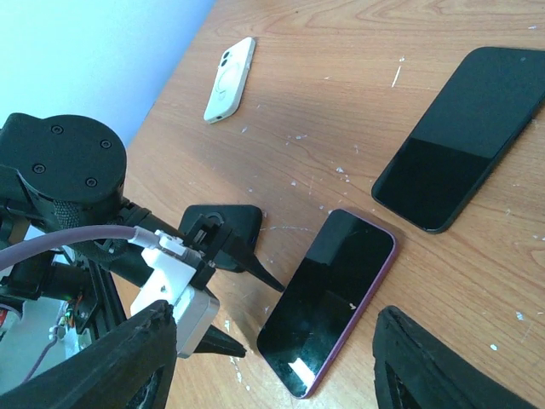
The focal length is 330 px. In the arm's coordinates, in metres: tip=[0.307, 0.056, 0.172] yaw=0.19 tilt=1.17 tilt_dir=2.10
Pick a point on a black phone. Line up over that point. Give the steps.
Black phone: pixel (244, 217)
Where the gripper would land: (447, 367)
Offset right in the picture ≈ -0.169 m
Offset up in the picture ≈ 0.164 m
Picture right, in the arm's axes = (cos(yaw), sin(yaw)) = (cos(0.19), sin(0.19)) = (0.982, 0.189)
Picture up, in the arm's axes = (-sin(yaw), cos(yaw)) = (-0.189, 0.982)
Move = offset right × picture right + offset up × picture up = -0.169 × (0.982, 0.189) + 0.164 × (-0.189, 0.982) = (-0.197, 0.129) m
Goal = tip + move = (0.307, 0.056) + (-0.197, 0.129) = (0.110, 0.185) m
Distance to move = √((-0.197)² + 0.129²) = 0.235 m
Lined up to begin with (within 0.02 m)? 0.235 ≥ 0.02, so no
